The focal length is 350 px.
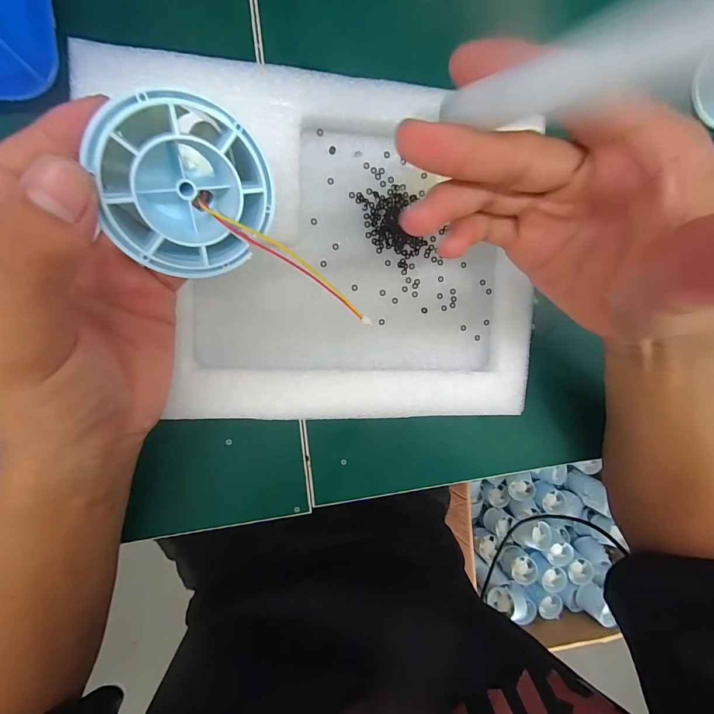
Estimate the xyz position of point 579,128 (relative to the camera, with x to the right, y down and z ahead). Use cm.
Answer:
(8.0, -8.2, 12.6)

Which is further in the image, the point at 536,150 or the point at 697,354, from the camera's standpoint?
the point at 697,354

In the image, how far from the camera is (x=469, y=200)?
142mm

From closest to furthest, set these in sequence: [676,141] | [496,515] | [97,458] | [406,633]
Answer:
[676,141], [97,458], [406,633], [496,515]

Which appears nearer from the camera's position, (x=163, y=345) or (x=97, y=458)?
(x=97, y=458)

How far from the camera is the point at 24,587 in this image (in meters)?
0.162

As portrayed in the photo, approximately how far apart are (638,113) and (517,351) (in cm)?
12.7

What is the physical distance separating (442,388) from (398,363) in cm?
3.2

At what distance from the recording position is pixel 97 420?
5.24 inches

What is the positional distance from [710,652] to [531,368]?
0.178 m

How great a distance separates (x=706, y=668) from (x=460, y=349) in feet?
0.700

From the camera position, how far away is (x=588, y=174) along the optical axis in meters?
0.133

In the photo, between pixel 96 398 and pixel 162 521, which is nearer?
pixel 96 398

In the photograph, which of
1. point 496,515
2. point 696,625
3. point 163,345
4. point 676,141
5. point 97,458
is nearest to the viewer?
point 676,141

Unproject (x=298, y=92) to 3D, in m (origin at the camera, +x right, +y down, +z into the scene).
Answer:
(-0.030, -0.138, 0.183)

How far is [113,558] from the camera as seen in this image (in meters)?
0.208

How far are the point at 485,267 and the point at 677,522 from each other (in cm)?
19.5

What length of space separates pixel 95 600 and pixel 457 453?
0.242 m

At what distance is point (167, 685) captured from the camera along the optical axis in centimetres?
22.7

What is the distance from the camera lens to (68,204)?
0.311 feet

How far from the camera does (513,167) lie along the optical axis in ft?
0.420

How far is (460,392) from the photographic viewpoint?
0.700 feet

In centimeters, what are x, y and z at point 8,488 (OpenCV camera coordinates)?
(-13.7, 5.2, 13.8)
